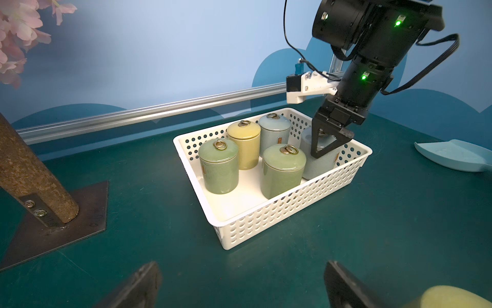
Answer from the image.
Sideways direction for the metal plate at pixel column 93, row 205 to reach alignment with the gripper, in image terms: right.
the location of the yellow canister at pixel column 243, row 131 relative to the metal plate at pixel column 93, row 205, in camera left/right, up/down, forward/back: 11.4 inches right, 5.5 inches up and 1.3 inches forward
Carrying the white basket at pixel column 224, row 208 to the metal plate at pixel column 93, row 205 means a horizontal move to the left in the frame.
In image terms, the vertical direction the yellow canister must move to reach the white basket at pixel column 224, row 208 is down.
